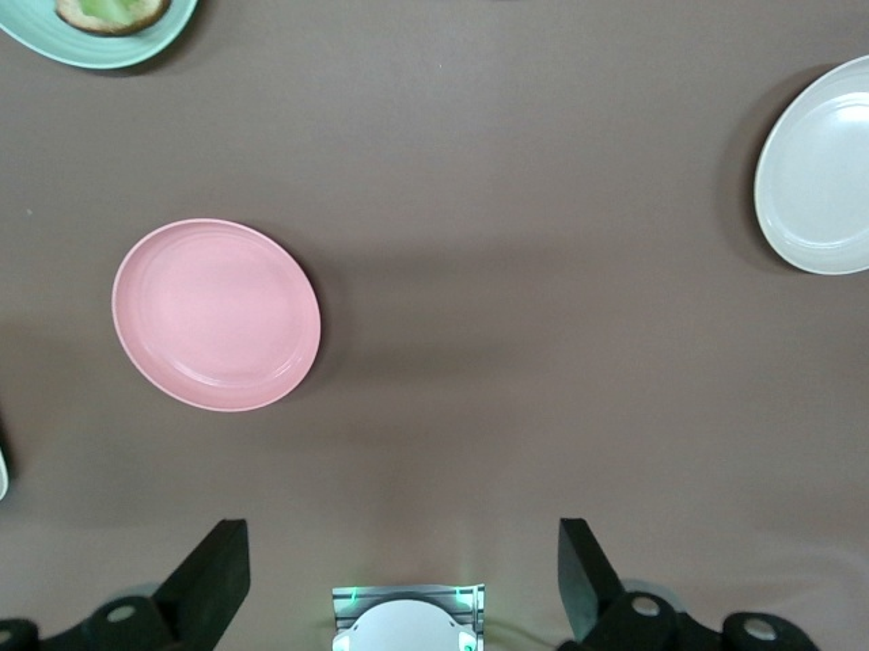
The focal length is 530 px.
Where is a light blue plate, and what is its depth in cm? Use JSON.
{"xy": [44, 27], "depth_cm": 43.4}
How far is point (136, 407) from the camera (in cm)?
56.4
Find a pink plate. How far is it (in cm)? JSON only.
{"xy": [215, 311], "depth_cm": 52.9}
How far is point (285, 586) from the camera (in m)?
0.657
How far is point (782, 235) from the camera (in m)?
0.513
